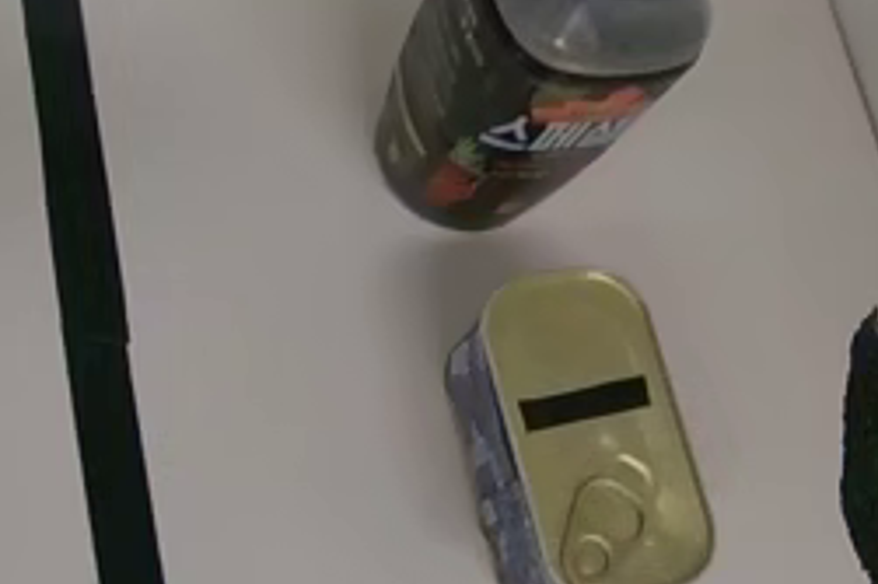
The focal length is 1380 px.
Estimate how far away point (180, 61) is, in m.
0.462
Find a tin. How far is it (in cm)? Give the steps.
Pixel: (578, 442)
Edge pixels: (470, 471), (675, 410)
Apparent size = √((675 − 470)² + (471 − 410)²) = 214 px
Actual size ≈ 6.5 cm
Depth = focal length × actual size / apparent size = 1380 × 6.5 / 214 = 41.9 cm
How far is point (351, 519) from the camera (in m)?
0.423
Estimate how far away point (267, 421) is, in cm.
42.6
